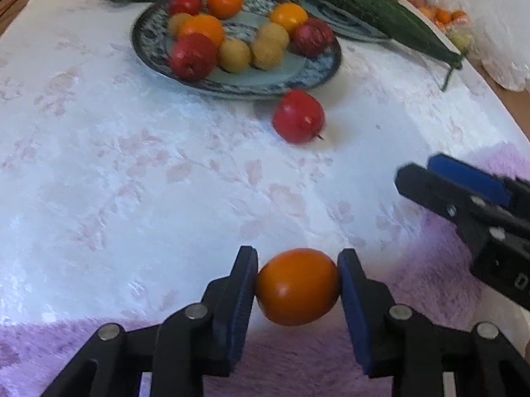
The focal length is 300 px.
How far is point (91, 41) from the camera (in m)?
0.189
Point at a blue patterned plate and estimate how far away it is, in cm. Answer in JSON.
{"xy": [297, 72], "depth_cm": 22.2}
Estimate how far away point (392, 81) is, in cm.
26.9
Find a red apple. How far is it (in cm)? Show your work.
Pixel: (300, 117)
Opposite edges: (284, 139), (313, 97)
Size in the image = √((313 − 284)² + (139 − 97)²) = 51 px
Physical size ≈ 3.0 cm
Distance from the camera = focal length × physical size ÷ size in the image = 300 × 3.0 ÷ 51 = 17.6 cm
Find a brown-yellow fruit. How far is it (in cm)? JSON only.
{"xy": [233, 52], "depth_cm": 18.8}
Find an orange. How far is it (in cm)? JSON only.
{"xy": [297, 287], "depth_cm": 9.9}
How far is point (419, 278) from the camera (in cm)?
13.0
